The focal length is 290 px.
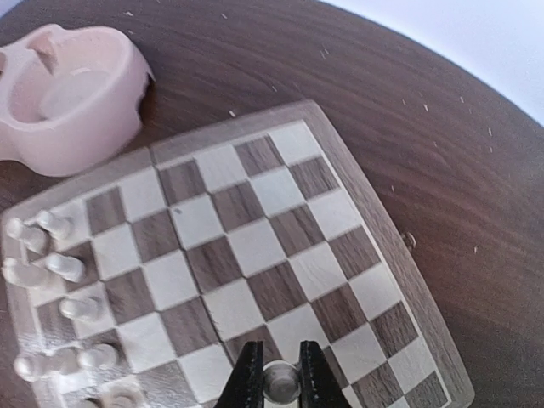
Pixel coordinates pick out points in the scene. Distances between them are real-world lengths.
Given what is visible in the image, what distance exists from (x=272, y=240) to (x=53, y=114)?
24.7cm

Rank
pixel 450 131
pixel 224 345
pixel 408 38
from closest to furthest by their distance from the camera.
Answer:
pixel 224 345, pixel 450 131, pixel 408 38

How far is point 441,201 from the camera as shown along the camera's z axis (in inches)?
9.70

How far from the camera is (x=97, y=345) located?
139mm

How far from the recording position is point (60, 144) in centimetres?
18.1

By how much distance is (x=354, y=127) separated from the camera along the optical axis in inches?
10.49

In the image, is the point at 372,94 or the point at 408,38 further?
the point at 408,38

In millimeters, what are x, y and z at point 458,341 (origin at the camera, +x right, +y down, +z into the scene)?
(156, 119, 193)

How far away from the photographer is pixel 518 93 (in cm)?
36.7

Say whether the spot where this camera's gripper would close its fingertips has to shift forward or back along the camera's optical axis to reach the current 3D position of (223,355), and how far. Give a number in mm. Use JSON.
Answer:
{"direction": "forward", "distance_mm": 58}

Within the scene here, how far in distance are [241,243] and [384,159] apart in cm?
15.9

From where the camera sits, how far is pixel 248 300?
0.166 meters

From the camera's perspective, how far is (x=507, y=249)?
0.778 ft

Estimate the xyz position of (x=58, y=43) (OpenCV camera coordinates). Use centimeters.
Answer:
(-22.7, -16.4, 20.9)

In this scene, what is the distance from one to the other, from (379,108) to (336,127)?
65 mm

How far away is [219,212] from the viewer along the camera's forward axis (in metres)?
0.186

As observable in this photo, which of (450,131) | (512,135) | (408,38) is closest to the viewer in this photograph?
(450,131)

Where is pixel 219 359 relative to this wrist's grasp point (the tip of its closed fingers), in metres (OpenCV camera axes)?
(-0.034, 0.037, 0.057)

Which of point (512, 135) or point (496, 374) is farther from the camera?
point (512, 135)

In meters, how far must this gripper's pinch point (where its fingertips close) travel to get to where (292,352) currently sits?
0.073

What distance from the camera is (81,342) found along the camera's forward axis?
0.137 metres

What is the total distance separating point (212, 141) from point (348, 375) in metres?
0.186

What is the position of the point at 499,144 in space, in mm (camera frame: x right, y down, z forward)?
(301, -78, 303)

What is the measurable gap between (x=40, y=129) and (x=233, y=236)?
173 mm

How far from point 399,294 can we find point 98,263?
0.664 feet

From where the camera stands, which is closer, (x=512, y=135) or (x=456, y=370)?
(x=456, y=370)

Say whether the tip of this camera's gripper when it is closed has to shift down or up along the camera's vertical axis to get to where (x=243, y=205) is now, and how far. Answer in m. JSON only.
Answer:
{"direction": "up", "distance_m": 0.052}
